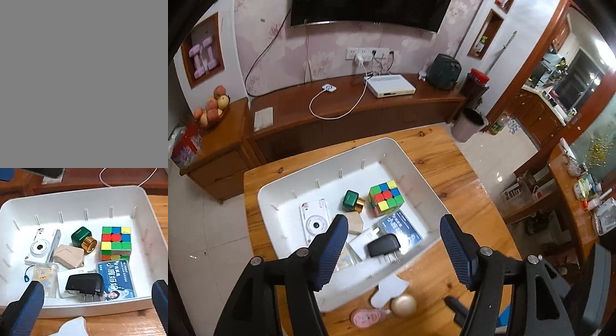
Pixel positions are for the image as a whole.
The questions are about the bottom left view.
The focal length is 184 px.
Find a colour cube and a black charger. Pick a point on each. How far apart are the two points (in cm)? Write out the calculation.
Colour cube: pixel (115, 242), depth ≈ 32.4 cm
Black charger: pixel (84, 283), depth ≈ 27.8 cm
Gap across the image ≈ 8.1 cm
Depth gap = 32.4 - 27.8 = 4.6 cm
Distance = √(gap across the image² + depth gap²) = √(8.1² + 4.6²) = 9.3 cm
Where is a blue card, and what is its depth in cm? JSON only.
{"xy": [116, 280], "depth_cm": 29.8}
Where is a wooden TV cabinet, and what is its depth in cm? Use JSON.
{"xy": [155, 179], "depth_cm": 103.1}
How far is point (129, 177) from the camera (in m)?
1.05
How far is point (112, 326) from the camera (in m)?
0.28
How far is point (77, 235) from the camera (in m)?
0.36
